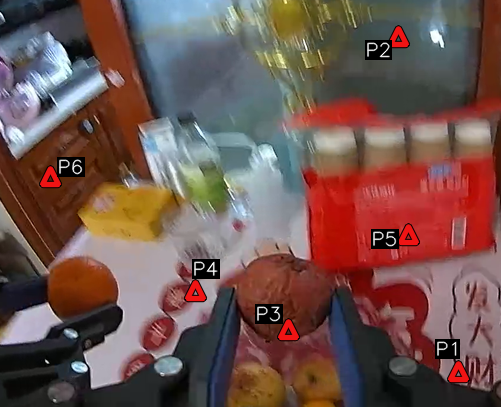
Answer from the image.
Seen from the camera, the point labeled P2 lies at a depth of forty-seven centimetres.
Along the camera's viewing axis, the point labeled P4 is fifty-five centimetres out.
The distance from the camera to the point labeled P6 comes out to one hundred thirty-nine centimetres.
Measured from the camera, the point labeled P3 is eleven centimetres away.
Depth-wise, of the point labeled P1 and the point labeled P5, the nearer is the point labeled P1.
